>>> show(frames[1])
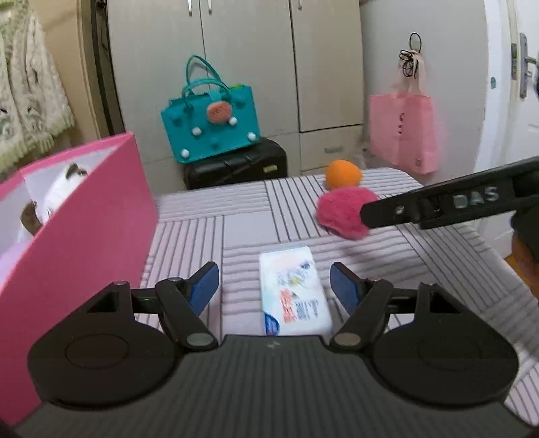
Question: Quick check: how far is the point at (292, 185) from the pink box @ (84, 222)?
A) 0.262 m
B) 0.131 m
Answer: A) 0.262 m

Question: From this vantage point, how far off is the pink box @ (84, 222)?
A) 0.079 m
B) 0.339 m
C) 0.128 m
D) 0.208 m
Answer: C) 0.128 m

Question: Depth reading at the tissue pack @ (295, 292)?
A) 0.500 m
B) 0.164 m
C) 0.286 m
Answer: B) 0.164 m

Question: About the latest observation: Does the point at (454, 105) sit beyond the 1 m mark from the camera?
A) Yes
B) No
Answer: B) No

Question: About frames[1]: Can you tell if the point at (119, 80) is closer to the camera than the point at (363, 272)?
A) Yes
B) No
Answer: B) No

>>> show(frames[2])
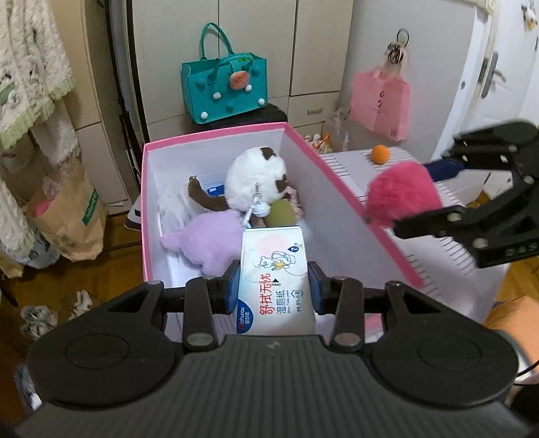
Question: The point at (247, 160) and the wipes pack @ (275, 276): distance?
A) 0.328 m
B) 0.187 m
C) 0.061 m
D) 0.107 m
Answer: B) 0.187 m

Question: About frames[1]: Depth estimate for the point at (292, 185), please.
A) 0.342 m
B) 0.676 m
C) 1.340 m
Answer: A) 0.342 m

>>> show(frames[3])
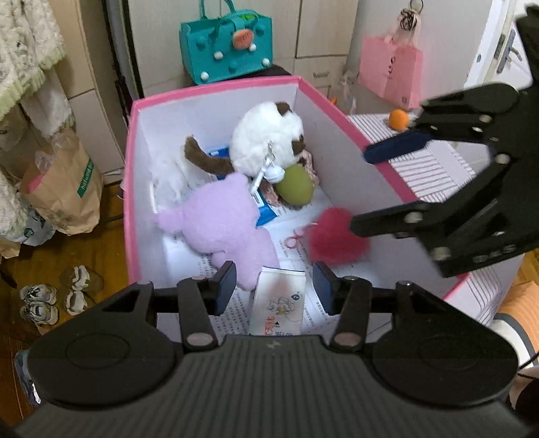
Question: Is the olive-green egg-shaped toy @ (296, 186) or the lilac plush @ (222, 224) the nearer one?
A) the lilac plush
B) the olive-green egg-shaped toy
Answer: A) the lilac plush

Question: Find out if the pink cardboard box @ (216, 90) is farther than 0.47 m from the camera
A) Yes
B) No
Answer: B) No

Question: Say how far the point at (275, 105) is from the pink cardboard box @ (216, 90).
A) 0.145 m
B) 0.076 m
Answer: B) 0.076 m

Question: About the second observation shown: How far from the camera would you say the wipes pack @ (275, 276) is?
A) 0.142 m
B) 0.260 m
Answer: A) 0.142 m

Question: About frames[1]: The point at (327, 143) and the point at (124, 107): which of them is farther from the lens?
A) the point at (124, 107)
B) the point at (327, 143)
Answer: B) the point at (327, 143)

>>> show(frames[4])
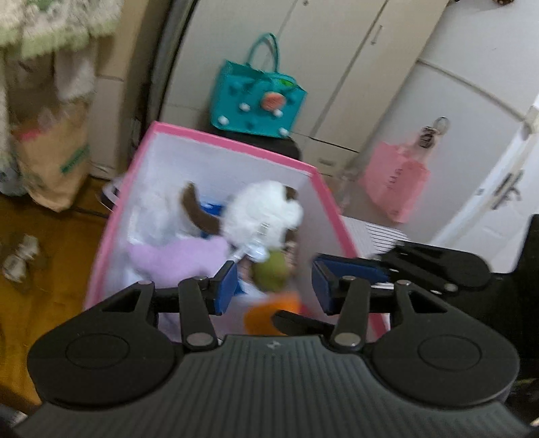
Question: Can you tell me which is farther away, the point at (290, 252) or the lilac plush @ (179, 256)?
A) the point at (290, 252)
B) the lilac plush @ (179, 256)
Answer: A) the point at (290, 252)

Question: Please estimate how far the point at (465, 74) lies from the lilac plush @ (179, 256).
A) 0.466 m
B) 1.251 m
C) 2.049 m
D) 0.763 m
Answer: B) 1.251 m

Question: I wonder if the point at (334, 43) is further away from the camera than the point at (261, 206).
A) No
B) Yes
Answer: B) Yes

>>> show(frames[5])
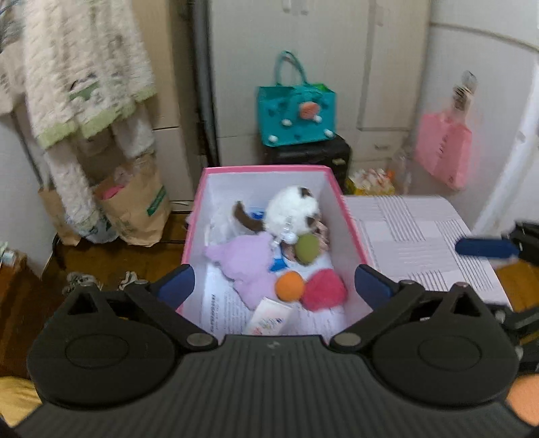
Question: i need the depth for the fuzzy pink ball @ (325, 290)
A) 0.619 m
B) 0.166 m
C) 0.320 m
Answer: C) 0.320 m

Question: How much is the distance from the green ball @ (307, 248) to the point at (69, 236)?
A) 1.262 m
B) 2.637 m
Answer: A) 1.262 m

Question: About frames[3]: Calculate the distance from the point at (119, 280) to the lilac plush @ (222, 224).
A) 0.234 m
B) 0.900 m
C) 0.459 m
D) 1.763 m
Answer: B) 0.900 m

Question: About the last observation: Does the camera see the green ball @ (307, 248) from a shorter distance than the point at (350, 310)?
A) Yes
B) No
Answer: B) No

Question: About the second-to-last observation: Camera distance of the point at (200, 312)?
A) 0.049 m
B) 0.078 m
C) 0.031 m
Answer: B) 0.078 m

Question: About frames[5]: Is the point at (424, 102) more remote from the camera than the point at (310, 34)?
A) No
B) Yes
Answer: B) Yes

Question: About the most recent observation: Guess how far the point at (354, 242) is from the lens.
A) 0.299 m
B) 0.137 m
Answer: A) 0.299 m

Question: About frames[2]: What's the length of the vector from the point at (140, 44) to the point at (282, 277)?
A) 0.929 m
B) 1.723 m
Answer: A) 0.929 m

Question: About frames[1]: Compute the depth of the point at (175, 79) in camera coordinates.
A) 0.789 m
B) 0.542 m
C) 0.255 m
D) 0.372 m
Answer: A) 0.789 m

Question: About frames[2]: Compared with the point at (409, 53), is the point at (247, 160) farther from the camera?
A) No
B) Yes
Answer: A) No

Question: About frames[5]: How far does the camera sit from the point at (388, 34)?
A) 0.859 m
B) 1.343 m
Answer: A) 0.859 m

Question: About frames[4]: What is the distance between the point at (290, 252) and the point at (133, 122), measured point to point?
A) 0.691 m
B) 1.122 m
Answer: B) 1.122 m

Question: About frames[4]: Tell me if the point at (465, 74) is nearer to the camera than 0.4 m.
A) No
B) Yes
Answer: A) No

